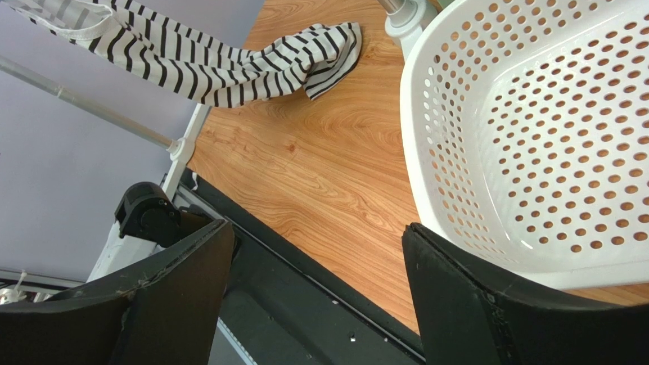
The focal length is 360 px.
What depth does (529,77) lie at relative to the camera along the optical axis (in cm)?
32.6

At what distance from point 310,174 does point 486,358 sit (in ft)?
1.381

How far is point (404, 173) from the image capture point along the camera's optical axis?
1.266 ft

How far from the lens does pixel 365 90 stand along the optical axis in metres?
0.475

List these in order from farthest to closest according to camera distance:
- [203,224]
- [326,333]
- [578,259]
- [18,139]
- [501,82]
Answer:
[18,139] → [203,224] → [326,333] → [501,82] → [578,259]

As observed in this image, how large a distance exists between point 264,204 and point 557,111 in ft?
1.241

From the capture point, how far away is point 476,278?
0.087 m

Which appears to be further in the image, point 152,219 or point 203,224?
point 203,224

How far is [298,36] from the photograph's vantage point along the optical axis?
53.0 centimetres

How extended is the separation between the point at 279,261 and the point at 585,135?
346mm

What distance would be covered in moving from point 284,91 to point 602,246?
0.405 metres

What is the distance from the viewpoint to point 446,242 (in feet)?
0.387

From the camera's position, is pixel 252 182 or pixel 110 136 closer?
pixel 252 182

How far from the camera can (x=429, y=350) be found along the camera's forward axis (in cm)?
11.4

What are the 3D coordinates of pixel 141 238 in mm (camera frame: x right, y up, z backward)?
(-260, -79, -505)

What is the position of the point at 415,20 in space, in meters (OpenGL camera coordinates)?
(0.103, 0.185, -0.417)

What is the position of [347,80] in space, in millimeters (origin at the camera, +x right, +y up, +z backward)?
(31, 142, -508)

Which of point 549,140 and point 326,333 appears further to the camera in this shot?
point 326,333

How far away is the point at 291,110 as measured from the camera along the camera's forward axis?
57.5 cm

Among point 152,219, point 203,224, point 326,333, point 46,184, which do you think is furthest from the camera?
point 46,184

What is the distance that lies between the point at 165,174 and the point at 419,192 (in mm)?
730

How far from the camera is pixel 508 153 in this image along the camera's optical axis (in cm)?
31.4

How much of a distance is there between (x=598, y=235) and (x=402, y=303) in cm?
16.2
